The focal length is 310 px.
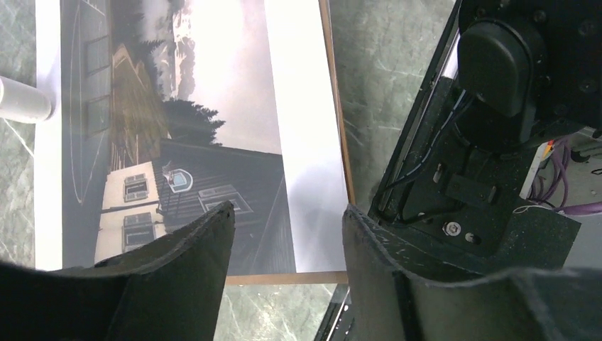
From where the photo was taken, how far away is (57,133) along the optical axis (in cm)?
29.2

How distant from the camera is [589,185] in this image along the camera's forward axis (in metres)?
0.841

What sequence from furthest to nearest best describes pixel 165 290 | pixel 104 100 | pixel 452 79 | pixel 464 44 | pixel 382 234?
1. pixel 104 100
2. pixel 452 79
3. pixel 464 44
4. pixel 382 234
5. pixel 165 290

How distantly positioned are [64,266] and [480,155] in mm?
361

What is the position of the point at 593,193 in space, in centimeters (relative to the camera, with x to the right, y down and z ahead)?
(80.5, 5.8, 83.3)

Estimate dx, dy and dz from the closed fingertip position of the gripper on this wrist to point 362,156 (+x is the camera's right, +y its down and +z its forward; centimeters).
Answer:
(5.6, -3.0, 9.5)

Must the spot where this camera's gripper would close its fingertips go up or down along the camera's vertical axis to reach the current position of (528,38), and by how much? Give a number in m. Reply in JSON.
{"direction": "up", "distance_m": 0.068}

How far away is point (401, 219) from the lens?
8.96 inches

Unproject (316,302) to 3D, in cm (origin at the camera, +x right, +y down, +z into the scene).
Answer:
(1.2, 10.0, 23.6)

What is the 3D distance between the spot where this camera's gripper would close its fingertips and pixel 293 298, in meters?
0.122

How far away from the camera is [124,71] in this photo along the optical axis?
0.920ft

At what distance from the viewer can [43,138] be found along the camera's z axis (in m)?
0.295

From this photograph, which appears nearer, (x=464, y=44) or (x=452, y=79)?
(x=464, y=44)

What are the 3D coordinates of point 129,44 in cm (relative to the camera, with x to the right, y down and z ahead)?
(-15.9, -11.9, 28.3)

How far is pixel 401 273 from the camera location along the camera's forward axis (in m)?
0.067

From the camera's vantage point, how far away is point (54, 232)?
0.280m

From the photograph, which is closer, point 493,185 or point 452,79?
point 493,185

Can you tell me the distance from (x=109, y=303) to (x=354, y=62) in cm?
24.4

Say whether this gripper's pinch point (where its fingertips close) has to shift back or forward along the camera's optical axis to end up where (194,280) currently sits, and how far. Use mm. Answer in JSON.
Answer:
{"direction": "back", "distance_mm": 57}

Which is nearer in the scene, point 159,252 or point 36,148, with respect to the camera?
point 159,252

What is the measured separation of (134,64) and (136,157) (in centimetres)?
8.7

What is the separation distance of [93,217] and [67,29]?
194 millimetres

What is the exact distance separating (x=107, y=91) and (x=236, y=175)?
0.161 meters

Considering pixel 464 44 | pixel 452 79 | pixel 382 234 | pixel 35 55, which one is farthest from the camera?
pixel 35 55

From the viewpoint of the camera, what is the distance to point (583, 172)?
0.850 metres

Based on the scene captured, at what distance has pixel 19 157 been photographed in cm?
29.8

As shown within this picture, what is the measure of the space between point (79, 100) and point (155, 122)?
0.306 feet
